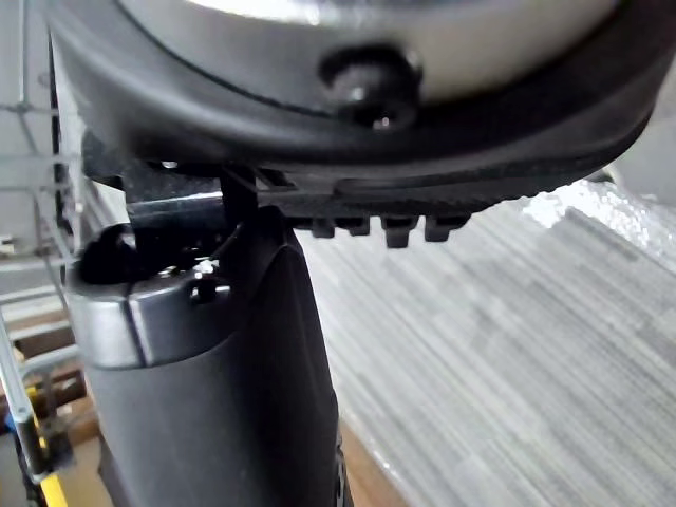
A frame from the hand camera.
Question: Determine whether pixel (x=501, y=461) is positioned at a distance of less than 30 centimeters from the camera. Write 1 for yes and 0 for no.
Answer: 0

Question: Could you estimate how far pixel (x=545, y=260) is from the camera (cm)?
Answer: 60.2

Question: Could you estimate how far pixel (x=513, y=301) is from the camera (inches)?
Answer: 25.1

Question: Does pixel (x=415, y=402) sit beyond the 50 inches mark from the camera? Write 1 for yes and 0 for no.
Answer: 0

